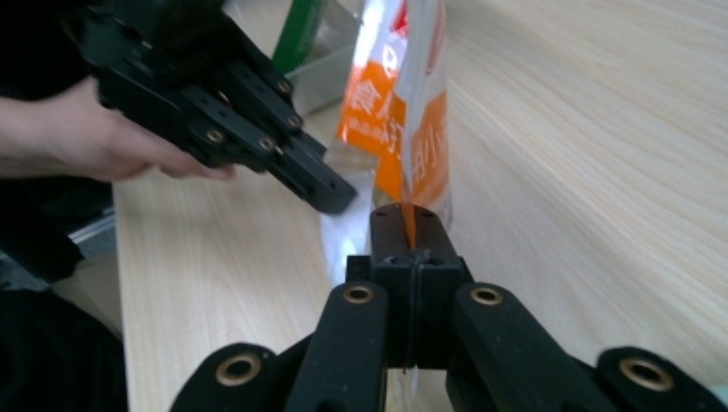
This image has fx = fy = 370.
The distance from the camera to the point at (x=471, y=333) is 0.062 meters.
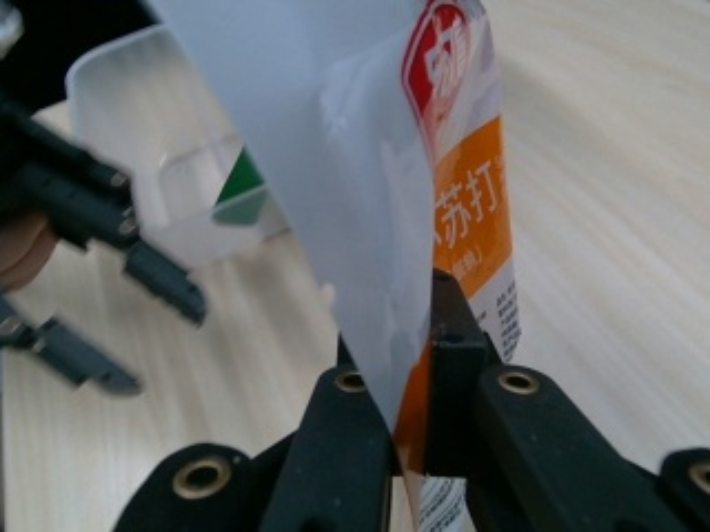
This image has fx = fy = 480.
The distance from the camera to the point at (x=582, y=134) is 0.333 meters.
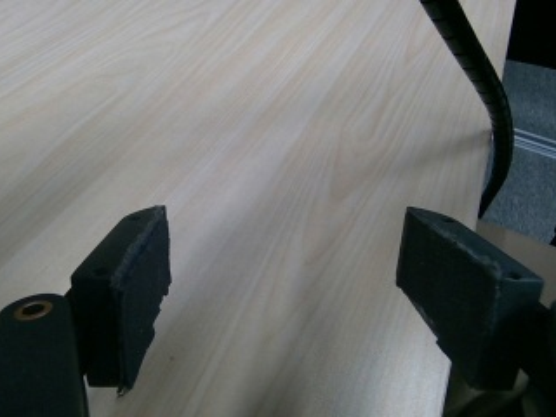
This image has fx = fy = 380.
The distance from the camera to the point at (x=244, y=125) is 0.233 meters.
